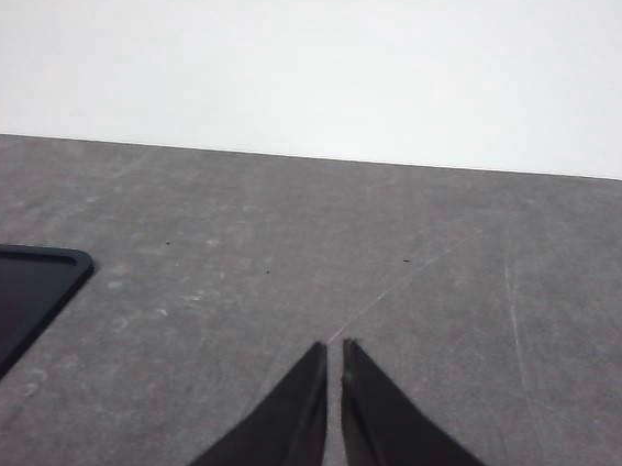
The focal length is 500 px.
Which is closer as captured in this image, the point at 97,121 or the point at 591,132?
the point at 591,132

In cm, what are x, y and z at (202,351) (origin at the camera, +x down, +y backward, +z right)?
(8.1, -34.3, -7.4)

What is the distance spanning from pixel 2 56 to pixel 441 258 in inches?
25.60

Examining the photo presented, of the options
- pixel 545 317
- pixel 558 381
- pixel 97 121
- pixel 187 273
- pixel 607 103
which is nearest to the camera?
pixel 558 381

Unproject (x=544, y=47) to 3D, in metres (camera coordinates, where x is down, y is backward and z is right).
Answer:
(-0.241, -0.640, 0.304)

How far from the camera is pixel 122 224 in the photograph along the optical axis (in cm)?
50.6

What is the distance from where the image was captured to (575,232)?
0.545 meters

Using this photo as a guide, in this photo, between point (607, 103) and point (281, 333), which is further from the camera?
point (607, 103)

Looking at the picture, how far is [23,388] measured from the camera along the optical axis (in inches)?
12.06

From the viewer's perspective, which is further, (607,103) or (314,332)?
(607,103)

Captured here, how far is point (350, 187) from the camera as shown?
63.2 centimetres

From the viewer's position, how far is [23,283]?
0.399 m

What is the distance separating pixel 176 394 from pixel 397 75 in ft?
1.702

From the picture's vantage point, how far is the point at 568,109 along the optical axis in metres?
0.673

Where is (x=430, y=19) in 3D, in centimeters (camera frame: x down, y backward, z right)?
(-27.4, -63.7, 15.3)

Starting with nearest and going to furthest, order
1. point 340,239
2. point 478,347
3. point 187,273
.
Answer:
point 478,347
point 187,273
point 340,239

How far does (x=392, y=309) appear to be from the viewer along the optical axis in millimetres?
396

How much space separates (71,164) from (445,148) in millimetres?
503

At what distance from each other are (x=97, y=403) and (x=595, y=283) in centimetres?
41.8

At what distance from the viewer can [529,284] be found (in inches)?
17.36

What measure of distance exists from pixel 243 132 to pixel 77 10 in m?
0.258

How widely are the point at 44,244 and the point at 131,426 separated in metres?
0.249

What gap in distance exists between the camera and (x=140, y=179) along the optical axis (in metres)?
0.617
